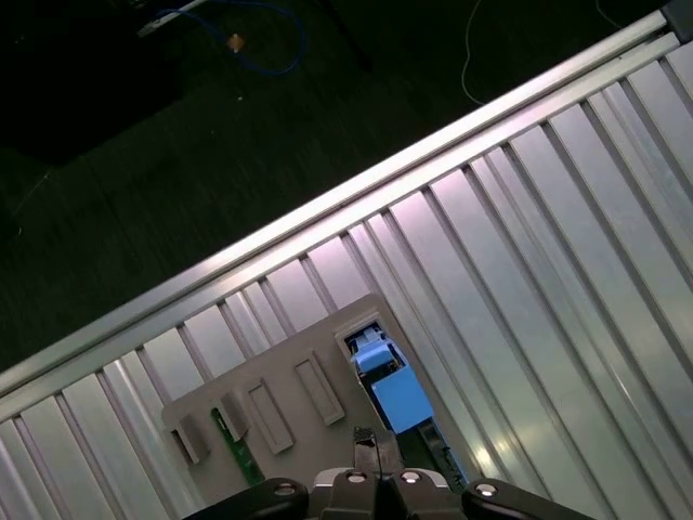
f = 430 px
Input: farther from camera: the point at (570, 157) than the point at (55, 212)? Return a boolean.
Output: False
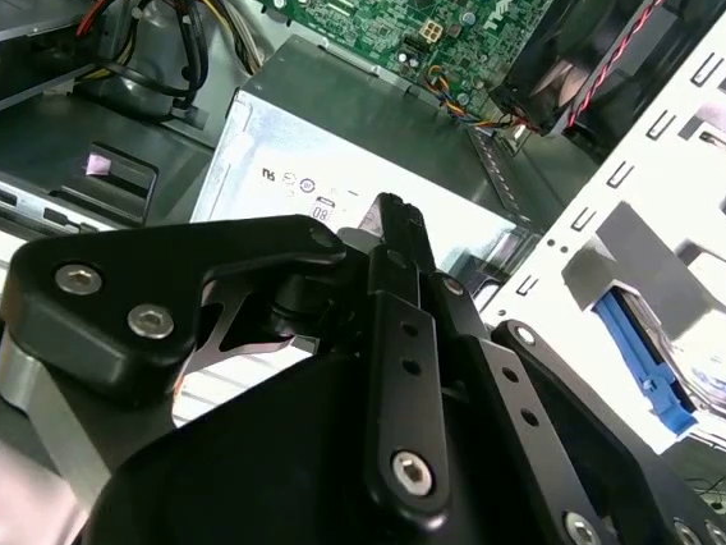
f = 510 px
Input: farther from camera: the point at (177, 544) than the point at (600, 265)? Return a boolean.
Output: False
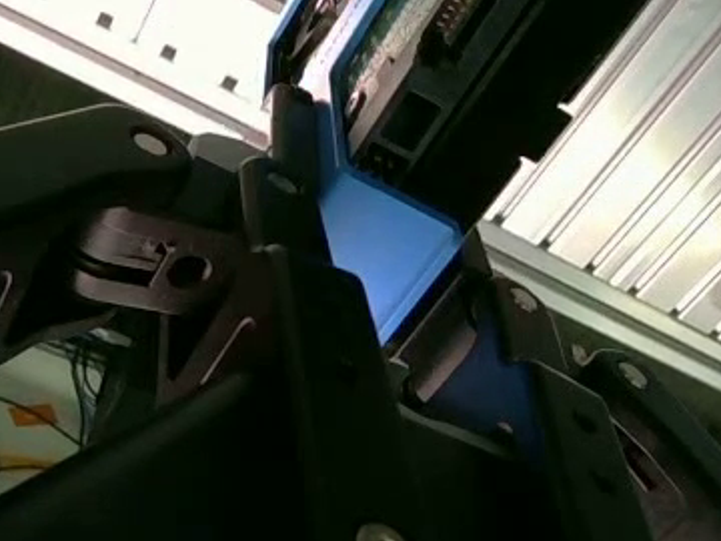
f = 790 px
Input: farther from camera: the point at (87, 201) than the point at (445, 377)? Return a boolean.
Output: False
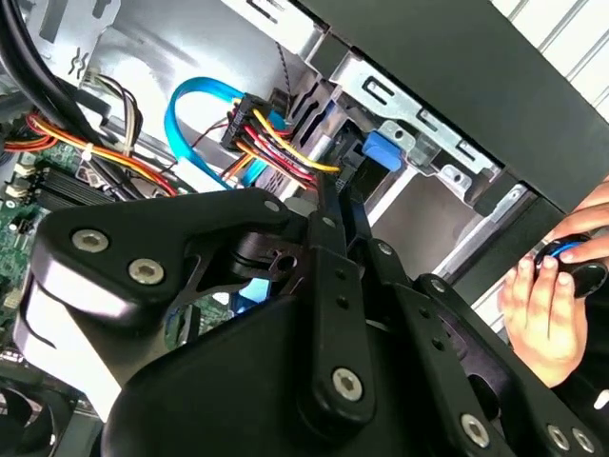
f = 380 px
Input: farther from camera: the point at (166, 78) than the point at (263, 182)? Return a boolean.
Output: True
